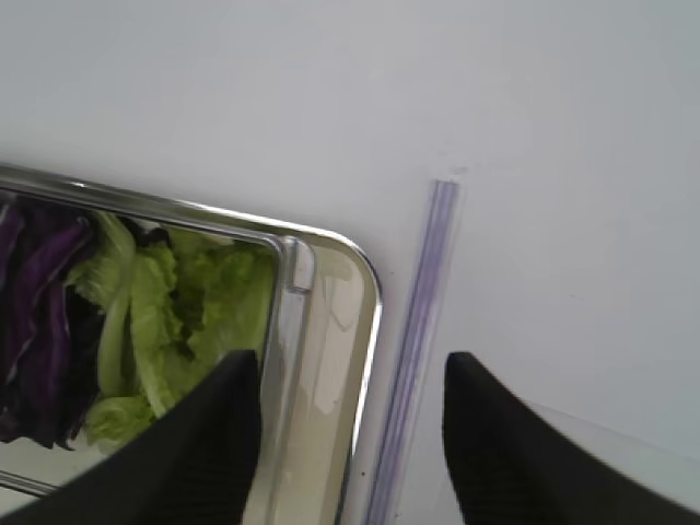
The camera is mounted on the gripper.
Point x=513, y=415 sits 3.6 inches from the camera.
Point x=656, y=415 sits 9.9 inches from the camera.
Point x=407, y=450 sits 10.6 inches from the camera.
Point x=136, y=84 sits 10.4 inches from the camera.
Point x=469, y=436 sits 4.1 inches from the camera.
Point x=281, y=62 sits 10.0 inches from the camera.
